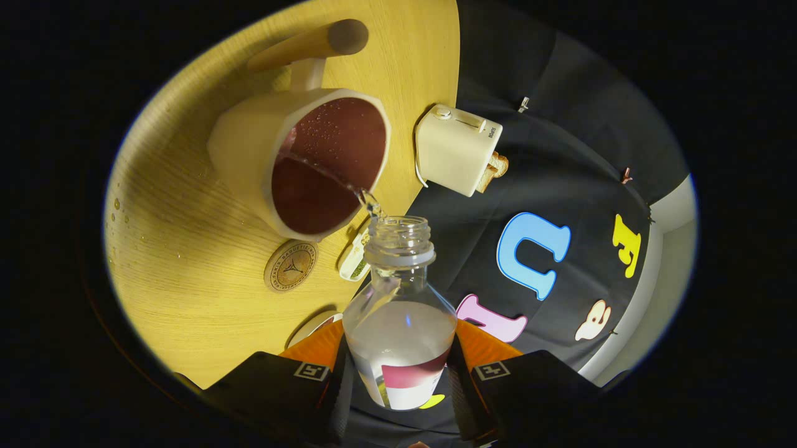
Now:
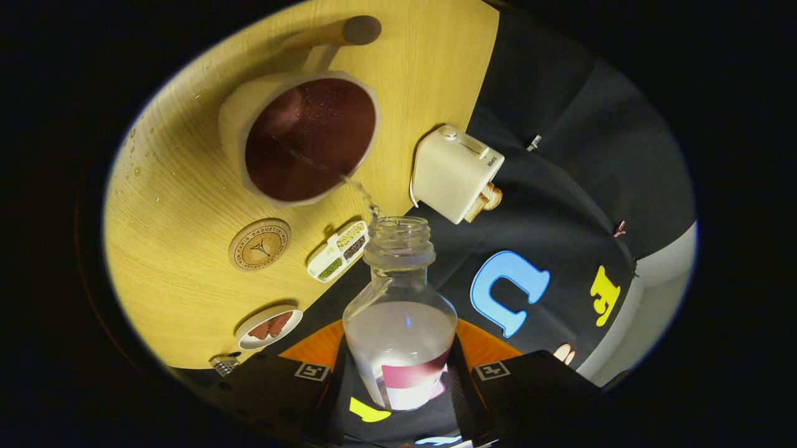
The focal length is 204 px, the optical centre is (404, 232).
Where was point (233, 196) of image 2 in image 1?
[254, 228]
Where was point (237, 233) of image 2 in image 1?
[268, 260]
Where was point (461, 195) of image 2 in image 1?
[469, 169]
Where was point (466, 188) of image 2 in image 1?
[472, 162]
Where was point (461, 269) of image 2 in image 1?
[482, 239]
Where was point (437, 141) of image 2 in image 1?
[433, 122]
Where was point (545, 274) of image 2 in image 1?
[565, 229]
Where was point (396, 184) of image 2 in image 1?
[403, 171]
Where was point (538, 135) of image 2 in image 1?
[525, 97]
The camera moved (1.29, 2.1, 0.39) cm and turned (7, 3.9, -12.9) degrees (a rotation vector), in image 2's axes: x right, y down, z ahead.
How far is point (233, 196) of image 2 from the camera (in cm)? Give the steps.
Match in image 1: (254, 228)
Lens distortion: too large to triangulate
Estimated depth ≈ 14.0 cm
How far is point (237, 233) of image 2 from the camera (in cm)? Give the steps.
Match in image 1: (268, 260)
Lens distortion: too large to triangulate
Estimated depth ≈ 16.9 cm
